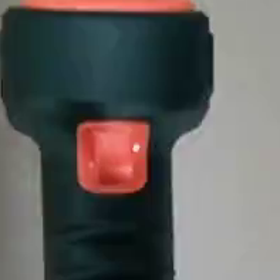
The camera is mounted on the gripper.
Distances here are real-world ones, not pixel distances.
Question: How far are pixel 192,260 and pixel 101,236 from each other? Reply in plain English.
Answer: That's roughly 343 millimetres.

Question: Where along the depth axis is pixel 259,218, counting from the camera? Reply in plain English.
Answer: 443 millimetres.

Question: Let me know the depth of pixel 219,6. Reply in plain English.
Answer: Roughly 353 millimetres.

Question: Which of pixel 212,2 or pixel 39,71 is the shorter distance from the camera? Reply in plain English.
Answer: The closer one is pixel 39,71.

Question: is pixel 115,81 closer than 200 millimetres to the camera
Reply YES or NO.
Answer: YES

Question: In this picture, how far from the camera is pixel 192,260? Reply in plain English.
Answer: Around 449 millimetres.

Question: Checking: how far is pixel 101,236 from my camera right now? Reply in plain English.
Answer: It's about 119 millimetres away.

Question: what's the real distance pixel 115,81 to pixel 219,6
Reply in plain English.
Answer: It's about 257 millimetres.

